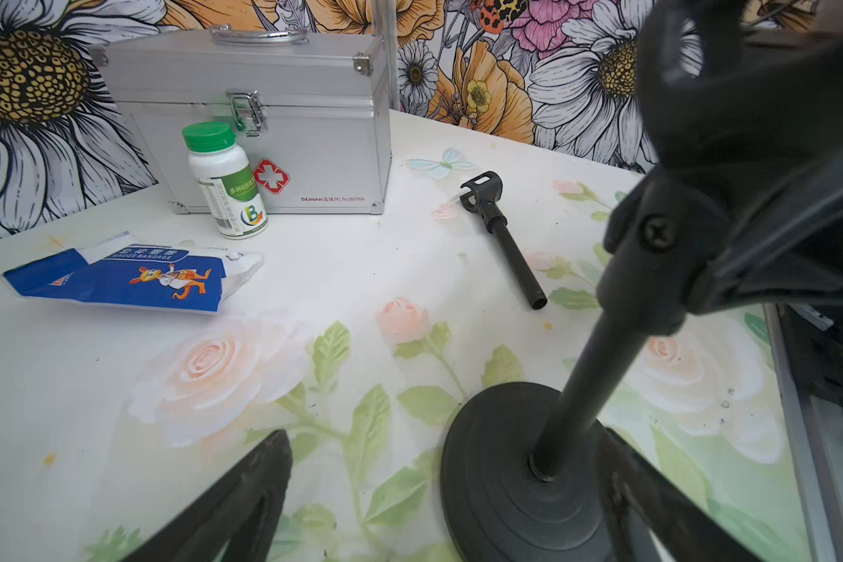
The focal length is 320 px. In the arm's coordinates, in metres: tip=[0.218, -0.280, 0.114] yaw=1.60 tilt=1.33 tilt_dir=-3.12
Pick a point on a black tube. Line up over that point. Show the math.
Black tube: pixel (517, 262)
Going straight down, the gripper lands at: (437, 544)
Offset right in the image ≈ 0.077 m
Offset up in the image ≈ 0.213 m
Image right, in the arm's axes = (cos(yaw), sin(yaw)) = (cos(1.60), sin(1.60)) = (-0.029, 1.000)
Image up, in the arm's axes = (-sin(yaw), cos(yaw)) = (-1.000, -0.029)
Move = offset right × image right + offset up × image up = 0.077 × (-0.029, 1.000) + 0.213 × (-1.000, -0.029) = (-0.215, 0.071) m
Goal = tip + move = (0.218, -0.280) + (-0.215, 0.071) = (0.003, -0.209) m
Length of the move = √((-0.215)² + 0.071²) = 0.226 m
Already lined up (within 0.02 m)? 0.226 ≥ 0.02, so no
